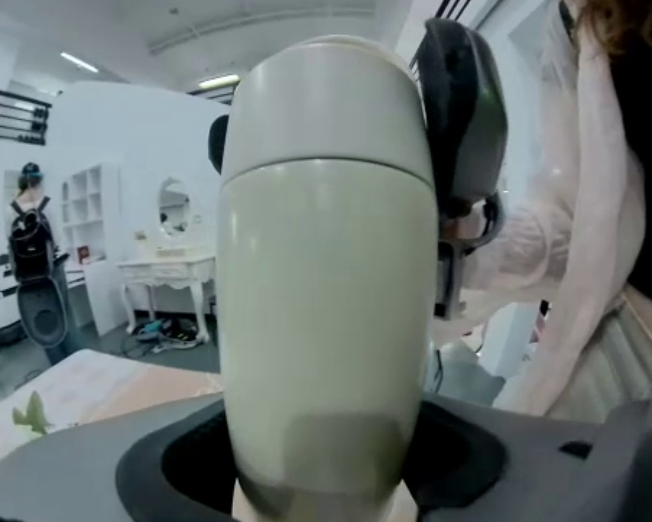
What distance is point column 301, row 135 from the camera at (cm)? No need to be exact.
About 8 cm

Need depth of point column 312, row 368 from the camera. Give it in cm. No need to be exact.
About 7 cm

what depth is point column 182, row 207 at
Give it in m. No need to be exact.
About 2.03 m

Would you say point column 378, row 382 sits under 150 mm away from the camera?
Yes

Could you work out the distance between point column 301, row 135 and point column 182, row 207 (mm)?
About 2507 mm

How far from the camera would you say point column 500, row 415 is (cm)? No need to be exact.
About 8 cm

